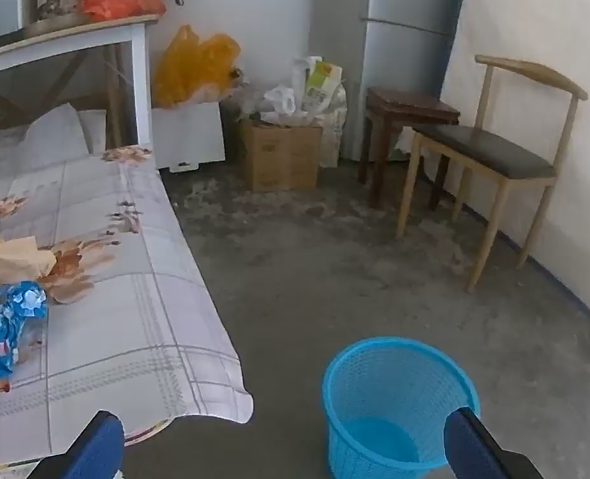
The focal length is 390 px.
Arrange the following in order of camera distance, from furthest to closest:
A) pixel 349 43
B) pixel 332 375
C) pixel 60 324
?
pixel 349 43, pixel 332 375, pixel 60 324

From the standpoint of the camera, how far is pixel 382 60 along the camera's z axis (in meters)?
1.682

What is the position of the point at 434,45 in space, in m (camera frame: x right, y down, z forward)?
(0.677, -0.981, 1.693)

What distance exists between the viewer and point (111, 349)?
0.252 metres

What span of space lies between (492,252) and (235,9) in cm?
176.7

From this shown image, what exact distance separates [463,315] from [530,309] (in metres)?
0.275

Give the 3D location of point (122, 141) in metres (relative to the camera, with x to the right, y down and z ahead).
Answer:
(-0.704, -0.432, 1.502)

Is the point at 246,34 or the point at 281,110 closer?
the point at 281,110

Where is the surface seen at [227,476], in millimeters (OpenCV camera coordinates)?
(-121, 418, 602)

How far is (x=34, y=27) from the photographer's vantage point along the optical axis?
66.4 centimetres

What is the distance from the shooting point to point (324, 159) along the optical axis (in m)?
1.874

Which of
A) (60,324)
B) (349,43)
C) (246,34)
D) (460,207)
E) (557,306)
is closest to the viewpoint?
(60,324)

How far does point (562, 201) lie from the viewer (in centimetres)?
115.5

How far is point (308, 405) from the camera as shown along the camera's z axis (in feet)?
2.475

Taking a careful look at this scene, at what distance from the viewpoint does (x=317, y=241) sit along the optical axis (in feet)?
4.295

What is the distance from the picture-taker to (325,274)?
1153 millimetres

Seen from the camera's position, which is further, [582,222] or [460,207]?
[460,207]

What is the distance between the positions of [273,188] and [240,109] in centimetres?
41.4

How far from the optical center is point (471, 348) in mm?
926

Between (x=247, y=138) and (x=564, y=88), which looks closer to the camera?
(x=564, y=88)

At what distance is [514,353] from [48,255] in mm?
1064

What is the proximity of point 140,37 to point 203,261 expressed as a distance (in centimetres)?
67.3

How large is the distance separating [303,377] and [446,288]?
0.572 metres
